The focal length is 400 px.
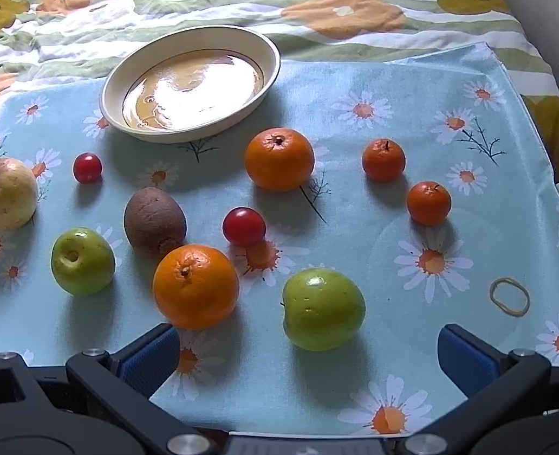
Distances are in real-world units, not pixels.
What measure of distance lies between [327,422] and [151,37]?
36.06 inches

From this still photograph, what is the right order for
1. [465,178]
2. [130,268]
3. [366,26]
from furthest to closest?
[366,26]
[465,178]
[130,268]

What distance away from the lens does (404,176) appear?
0.347 m

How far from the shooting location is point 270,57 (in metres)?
0.416

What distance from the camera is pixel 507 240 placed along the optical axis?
30.4 centimetres

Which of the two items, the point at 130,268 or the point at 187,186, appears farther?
the point at 187,186

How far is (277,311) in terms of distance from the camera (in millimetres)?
289

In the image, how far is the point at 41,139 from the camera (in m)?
0.420

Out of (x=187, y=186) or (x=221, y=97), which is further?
(x=221, y=97)

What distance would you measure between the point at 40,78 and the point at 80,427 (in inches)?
41.19

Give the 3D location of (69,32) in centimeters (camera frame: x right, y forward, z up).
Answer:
(-60.0, 92.7, 54.6)

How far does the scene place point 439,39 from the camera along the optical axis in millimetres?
749

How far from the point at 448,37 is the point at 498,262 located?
2.164ft

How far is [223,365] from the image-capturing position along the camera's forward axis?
0.268 meters

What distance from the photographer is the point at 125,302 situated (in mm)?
300

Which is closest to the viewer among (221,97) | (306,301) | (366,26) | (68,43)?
(306,301)

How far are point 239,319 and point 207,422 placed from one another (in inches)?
3.10

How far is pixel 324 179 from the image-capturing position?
0.352 metres

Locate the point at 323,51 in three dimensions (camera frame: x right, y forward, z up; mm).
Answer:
(85, 753, 354)

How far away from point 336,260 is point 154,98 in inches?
10.86

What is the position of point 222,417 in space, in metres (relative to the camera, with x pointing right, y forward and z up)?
(-0.039, 0.248, -0.127)

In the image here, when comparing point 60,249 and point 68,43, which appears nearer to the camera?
point 60,249

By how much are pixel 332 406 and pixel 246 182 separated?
0.663 ft
